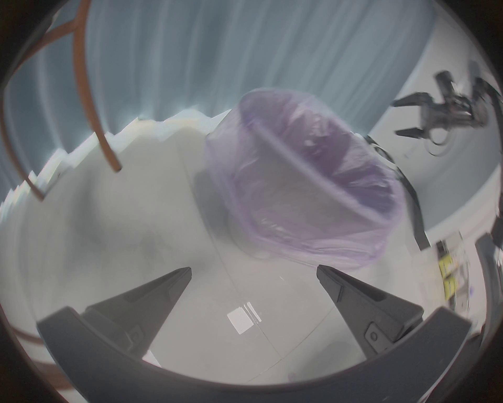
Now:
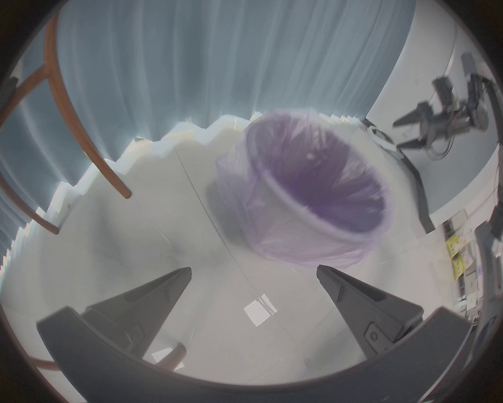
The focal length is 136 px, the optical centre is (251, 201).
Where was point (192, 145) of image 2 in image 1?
[193, 133]
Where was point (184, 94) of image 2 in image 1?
[193, 82]
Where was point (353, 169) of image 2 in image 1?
[356, 157]
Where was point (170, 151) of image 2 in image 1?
[169, 135]
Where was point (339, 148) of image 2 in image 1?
[340, 136]
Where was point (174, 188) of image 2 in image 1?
[166, 168]
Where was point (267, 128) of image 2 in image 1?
[266, 102]
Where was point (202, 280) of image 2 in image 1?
hidden
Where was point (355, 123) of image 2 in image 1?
[359, 139]
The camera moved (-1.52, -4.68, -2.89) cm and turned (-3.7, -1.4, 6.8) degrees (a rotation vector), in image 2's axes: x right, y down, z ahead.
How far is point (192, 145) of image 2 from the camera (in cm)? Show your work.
Match in image 1: (193, 133)
Lens distortion: too large to triangulate
Depth ≈ 48.0 cm
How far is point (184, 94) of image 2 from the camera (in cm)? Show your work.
Match in image 1: (193, 82)
Lens distortion: too large to triangulate
Depth ≈ 38.6 cm
